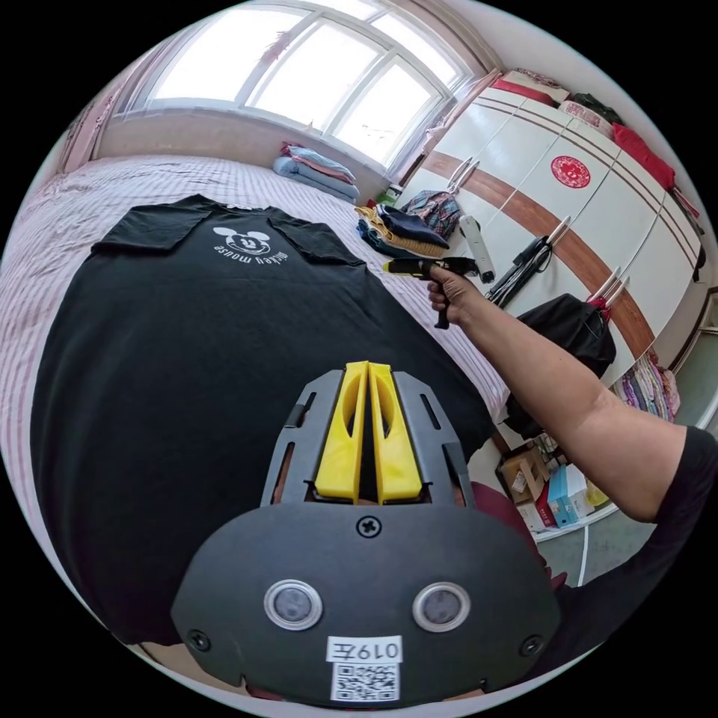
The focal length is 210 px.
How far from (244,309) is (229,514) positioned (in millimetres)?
194

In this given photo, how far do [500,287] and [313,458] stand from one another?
144.7cm

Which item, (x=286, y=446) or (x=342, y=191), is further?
(x=342, y=191)

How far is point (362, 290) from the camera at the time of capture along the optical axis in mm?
370

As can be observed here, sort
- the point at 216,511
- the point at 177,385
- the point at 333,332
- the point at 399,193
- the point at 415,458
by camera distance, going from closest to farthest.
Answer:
the point at 415,458
the point at 216,511
the point at 177,385
the point at 333,332
the point at 399,193

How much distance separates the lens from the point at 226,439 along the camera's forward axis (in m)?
0.125

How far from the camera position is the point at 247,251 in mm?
271

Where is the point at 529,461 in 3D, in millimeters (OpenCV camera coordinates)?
(1105, 654, 1029)

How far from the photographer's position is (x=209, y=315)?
175mm

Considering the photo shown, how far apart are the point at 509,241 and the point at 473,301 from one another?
124.9cm

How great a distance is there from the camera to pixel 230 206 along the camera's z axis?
349mm

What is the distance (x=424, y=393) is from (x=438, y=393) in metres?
0.206

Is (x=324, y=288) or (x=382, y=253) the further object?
(x=382, y=253)

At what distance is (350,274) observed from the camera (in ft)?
1.278

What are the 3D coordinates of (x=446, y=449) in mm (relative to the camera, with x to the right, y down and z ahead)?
(32, 33, 71)

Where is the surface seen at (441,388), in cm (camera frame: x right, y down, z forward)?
(11.8, 3.8, 29.5)

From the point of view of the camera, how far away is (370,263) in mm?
507

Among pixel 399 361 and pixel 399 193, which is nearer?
pixel 399 361

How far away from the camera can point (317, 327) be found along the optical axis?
0.250 metres

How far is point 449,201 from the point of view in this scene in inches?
45.31

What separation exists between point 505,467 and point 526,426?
352 mm

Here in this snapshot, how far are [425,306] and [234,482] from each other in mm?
503

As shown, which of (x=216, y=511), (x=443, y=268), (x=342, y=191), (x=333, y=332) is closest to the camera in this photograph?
(x=216, y=511)
